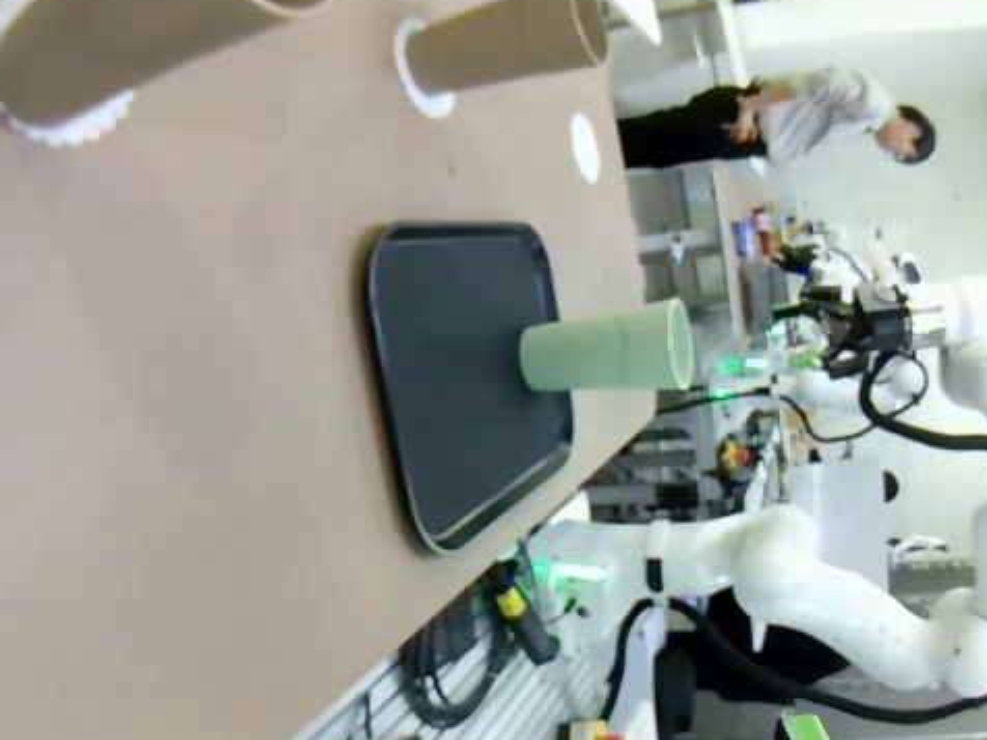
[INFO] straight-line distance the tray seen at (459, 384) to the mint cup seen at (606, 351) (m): 0.148
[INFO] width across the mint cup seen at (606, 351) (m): 0.071
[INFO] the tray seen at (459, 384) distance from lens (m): 0.645
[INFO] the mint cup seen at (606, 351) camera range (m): 0.699
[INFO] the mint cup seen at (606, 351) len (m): 0.174
